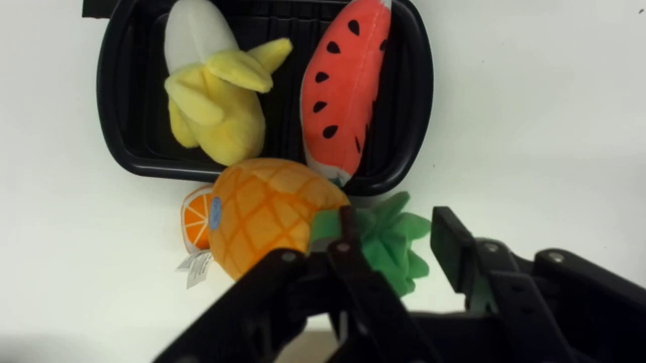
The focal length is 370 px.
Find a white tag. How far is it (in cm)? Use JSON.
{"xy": [203, 261], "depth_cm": 29.3}
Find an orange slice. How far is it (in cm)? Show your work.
Position in the image: (196, 203)
Edges: (193, 252), (198, 189)
Apparent span = sqrt((198 - 193)^2 + (252 - 189)^2) = 63 px
Real span: about 4.7 cm
Depth = focal length * real span / apparent span = 370 * 4.7 / 63 = 27.6 cm
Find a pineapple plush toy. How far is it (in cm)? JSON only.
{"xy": [252, 215], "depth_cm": 19.0}
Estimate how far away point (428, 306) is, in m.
0.298
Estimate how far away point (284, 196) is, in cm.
18.9
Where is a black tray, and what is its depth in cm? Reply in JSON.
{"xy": [144, 147], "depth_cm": 30.5}
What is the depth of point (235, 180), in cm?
21.0
